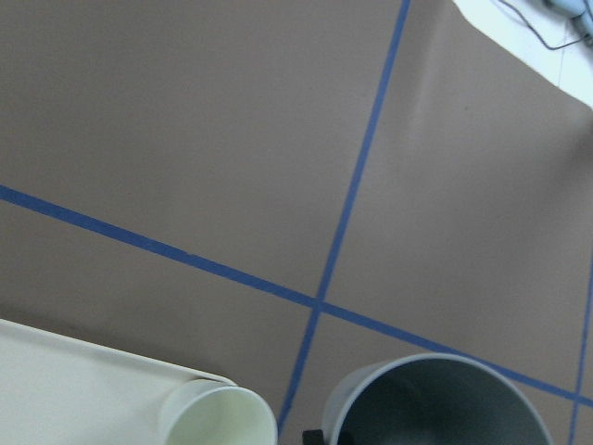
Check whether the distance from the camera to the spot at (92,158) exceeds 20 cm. yes
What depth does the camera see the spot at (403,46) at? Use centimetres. 50.0 cm
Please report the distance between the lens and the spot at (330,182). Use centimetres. 43.5 cm
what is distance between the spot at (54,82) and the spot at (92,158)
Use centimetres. 6.5 cm
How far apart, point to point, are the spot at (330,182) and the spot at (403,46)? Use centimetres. 19.7 cm
